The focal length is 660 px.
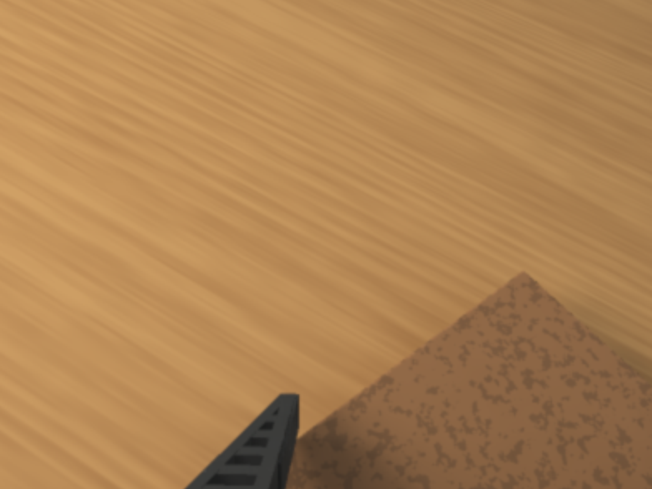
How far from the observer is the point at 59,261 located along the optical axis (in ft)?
0.80

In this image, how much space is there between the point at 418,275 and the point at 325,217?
0.04 metres

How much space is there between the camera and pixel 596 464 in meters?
0.19

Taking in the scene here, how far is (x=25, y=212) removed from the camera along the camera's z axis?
25.6 cm

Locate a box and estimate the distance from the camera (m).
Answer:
(503, 426), 0.195 m

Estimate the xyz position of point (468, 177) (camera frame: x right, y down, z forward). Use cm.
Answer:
(6.5, -3.1, 29.9)

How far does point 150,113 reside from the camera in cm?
29.8

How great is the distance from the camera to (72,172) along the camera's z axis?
10.67 inches

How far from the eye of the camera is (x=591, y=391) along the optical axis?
0.20 meters

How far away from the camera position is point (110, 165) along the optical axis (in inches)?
10.86

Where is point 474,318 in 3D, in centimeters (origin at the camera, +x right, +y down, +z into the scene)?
(4.9, 2.4, 21.7)

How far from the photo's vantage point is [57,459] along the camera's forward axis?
20.2 centimetres
